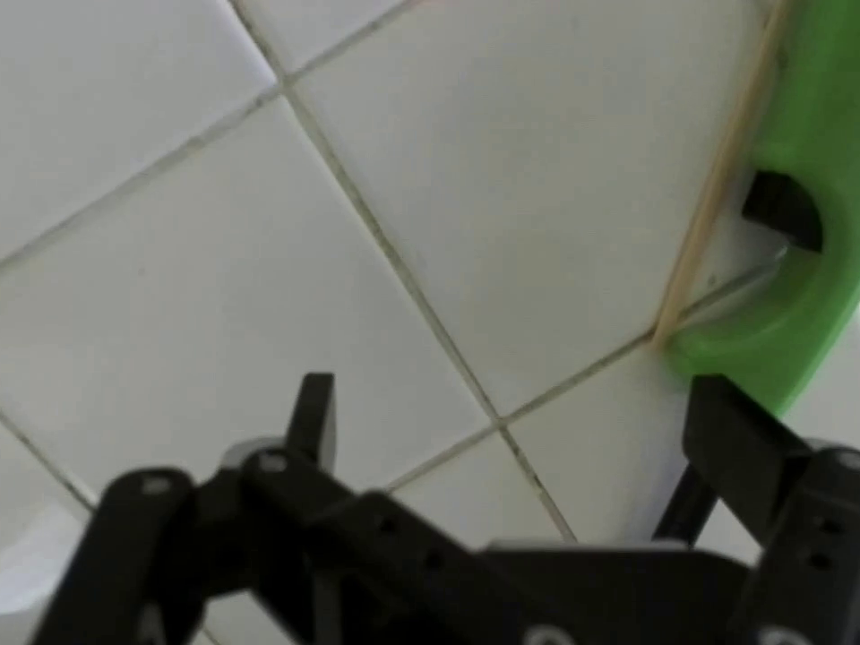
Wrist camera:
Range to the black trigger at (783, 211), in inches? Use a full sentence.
The range from the camera to the black trigger at (783, 211) is 6.7 in.

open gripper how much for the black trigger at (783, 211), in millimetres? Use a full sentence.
For the black trigger at (783, 211), the width is 12 mm.

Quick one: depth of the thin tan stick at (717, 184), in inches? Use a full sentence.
The z-distance from the camera to the thin tan stick at (717, 184) is 7.0 in.

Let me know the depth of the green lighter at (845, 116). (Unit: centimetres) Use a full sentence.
Looking through the camera, the green lighter at (845, 116) is about 15.6 cm away.

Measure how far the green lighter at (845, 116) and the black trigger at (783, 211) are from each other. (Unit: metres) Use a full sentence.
The distance separating the green lighter at (845, 116) and the black trigger at (783, 211) is roughly 0.026 m.

